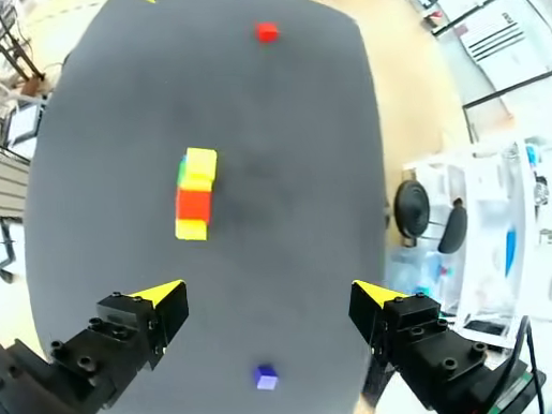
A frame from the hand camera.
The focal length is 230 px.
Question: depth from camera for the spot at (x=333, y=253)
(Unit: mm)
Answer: Roughly 377mm from the viewpoint.

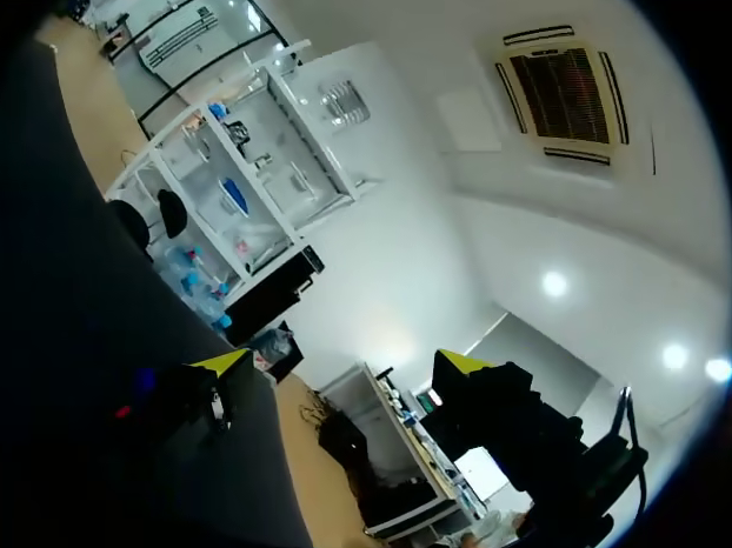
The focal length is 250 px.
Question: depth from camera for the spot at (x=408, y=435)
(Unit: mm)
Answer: Roughly 1658mm from the viewpoint.

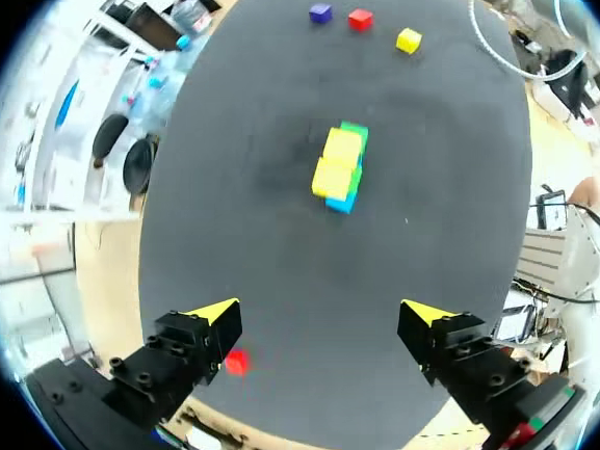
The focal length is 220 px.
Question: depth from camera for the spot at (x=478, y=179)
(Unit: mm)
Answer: Roughly 232mm from the viewpoint.

